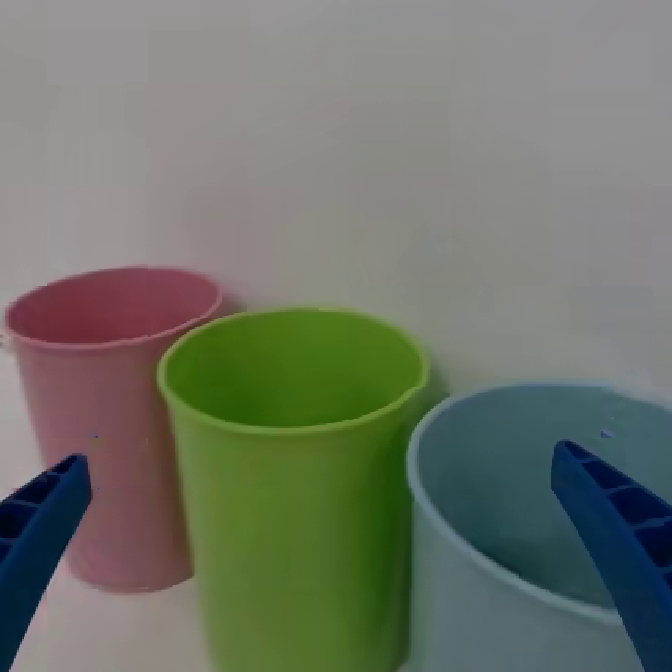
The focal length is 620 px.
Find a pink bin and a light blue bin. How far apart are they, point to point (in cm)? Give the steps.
Pink bin: pixel (96, 414), depth ≈ 43.0 cm
Light blue bin: pixel (521, 642), depth ≈ 22.9 cm
Offset across the image ≈ 23.4 cm
Depth offset = 43.0 − 22.9 = 20.1 cm
Straight-line distance = √(offset across the image² + depth offset²) = √(23.4² + 20.1²) = 30.8 cm
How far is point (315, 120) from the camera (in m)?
0.43
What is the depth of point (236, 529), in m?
0.35
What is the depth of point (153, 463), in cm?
45.2
